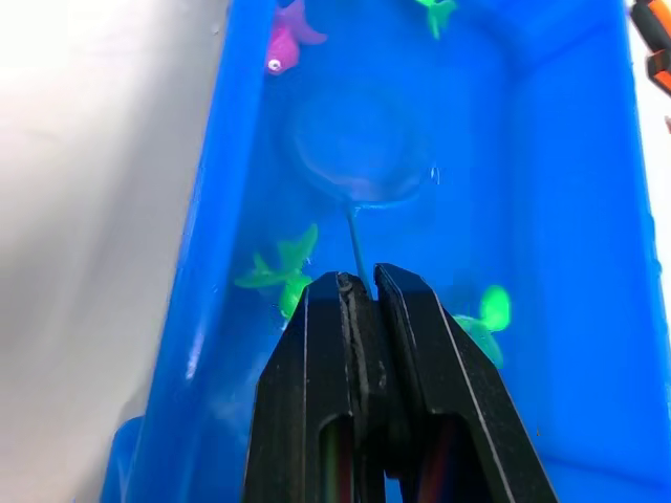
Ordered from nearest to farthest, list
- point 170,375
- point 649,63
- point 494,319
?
point 170,375 < point 494,319 < point 649,63

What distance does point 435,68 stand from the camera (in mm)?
216

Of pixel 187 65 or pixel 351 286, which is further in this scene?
pixel 187 65

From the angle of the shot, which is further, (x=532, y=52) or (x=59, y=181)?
(x=532, y=52)

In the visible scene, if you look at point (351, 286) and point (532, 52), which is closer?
point (351, 286)

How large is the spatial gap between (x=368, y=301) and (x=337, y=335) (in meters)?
0.02

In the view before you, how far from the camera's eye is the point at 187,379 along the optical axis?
0.08 metres

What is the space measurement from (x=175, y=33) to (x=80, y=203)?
8.4 centimetres

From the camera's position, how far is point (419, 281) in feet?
0.26

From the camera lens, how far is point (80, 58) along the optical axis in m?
0.15

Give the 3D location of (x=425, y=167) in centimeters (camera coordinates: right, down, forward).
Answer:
(4.3, -4.0, 19.7)

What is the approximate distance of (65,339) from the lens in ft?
0.43

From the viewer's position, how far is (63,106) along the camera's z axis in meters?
0.15

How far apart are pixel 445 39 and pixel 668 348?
0.18m

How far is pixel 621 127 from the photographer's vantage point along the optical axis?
19.0 centimetres

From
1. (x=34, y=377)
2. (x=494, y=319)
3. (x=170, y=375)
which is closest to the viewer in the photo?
(x=170, y=375)

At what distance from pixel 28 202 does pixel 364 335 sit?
12.9 centimetres

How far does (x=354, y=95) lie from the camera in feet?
0.60

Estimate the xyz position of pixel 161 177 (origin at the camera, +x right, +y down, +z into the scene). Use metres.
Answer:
(-0.067, -0.027, 0.156)

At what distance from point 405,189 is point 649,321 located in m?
0.11

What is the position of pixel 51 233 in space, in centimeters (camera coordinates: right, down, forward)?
(-9.6, -0.5, 13.6)

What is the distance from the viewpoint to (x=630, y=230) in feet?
0.58
